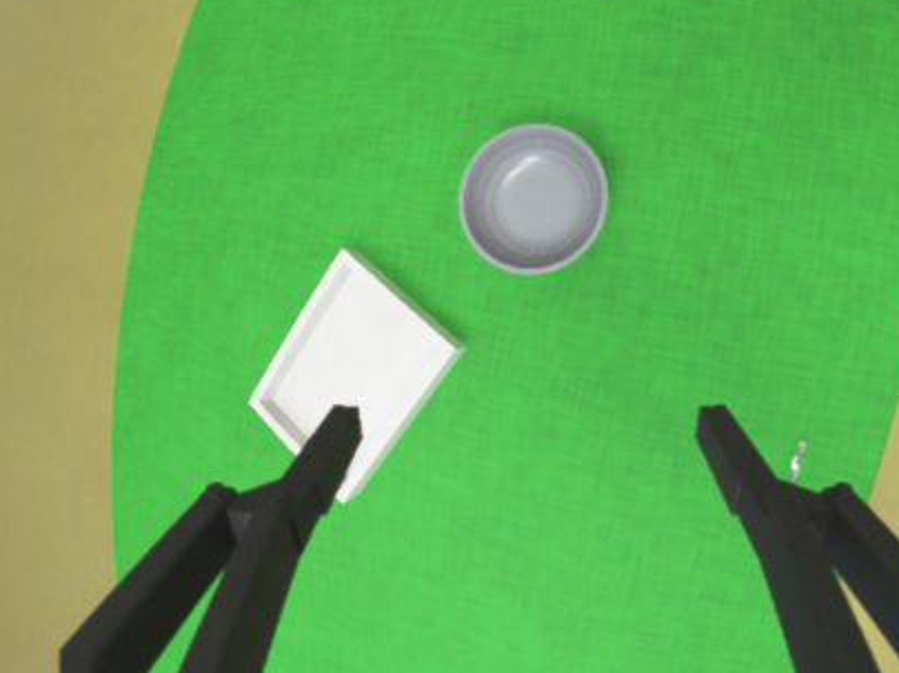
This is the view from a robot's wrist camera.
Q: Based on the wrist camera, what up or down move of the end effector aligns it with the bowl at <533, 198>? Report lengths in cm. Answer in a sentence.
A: The up/down move of the end effector in its own frame that lines it up with the bowl is 3.1 centimeters up.
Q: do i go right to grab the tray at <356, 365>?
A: no
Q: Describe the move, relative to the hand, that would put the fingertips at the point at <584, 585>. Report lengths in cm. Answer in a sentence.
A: The fingertips will meet the point at <584, 585> after a gripper-frame move of 3.6 centimeters right, 19.8 centimeters down and 12.4 centimeters forward.
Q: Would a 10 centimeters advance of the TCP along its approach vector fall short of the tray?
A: yes
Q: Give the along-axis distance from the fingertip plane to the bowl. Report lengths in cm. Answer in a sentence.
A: The remaining forward travel before the fingers are even with the bowl is 20.9 centimeters.
